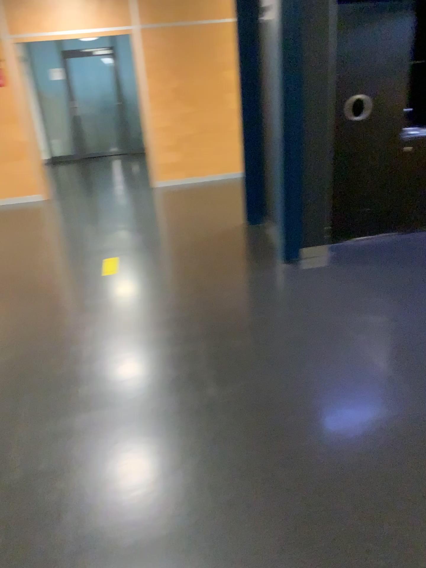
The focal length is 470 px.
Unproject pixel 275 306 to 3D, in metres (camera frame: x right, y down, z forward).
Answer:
(0.42, 0.19, 3.11)

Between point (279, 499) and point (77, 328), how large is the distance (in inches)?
70.9

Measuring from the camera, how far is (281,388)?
232cm

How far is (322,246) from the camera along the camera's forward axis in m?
3.96

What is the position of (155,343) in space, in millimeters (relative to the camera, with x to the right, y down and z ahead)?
(-339, 395, 2793)

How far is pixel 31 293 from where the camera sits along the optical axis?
3621 mm

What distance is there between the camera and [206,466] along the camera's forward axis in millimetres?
1896

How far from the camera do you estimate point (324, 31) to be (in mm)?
3436

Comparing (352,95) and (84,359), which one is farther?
(352,95)

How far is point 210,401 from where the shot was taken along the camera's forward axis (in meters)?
2.27

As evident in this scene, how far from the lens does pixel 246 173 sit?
4.50 m

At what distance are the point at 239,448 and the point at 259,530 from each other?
1.28 ft

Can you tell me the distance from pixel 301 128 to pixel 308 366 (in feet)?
6.39

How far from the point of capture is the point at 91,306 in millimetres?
3328

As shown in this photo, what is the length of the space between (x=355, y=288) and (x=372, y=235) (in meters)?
1.14

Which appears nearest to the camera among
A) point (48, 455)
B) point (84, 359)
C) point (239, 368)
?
point (48, 455)

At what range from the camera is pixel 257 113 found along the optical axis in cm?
407

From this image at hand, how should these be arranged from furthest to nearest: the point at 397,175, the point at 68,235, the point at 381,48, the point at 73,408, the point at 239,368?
the point at 68,235 > the point at 397,175 > the point at 381,48 > the point at 239,368 > the point at 73,408

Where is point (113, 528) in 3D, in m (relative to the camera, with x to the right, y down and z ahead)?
(-0.35, 0.89, 1.66)

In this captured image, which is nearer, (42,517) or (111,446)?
(42,517)

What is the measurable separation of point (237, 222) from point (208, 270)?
4.08ft

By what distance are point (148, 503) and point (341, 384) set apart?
3.57 ft

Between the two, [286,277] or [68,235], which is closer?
[286,277]
